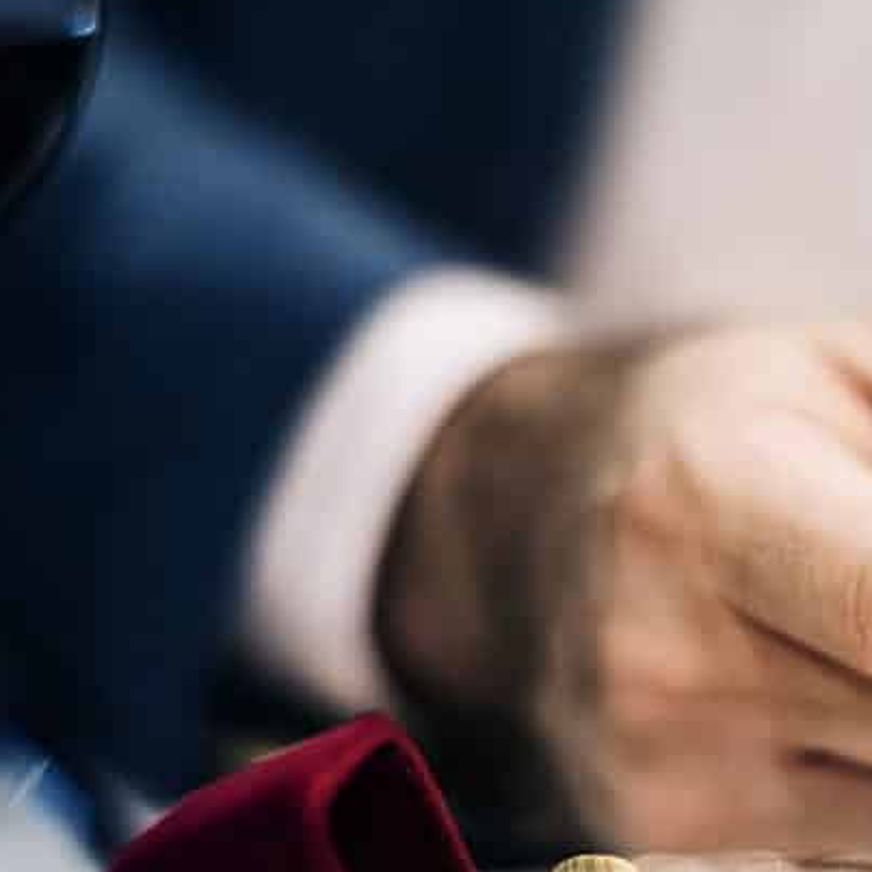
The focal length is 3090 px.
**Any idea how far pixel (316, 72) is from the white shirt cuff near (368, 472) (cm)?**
Somewhere around 17.4 cm.

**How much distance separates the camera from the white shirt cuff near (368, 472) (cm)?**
59.4 cm from the camera.

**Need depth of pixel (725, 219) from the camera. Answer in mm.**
Depth: 791 mm.

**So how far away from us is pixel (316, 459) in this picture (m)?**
I'd estimate 0.601 m.

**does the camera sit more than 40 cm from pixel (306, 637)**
yes

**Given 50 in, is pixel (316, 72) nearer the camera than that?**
yes

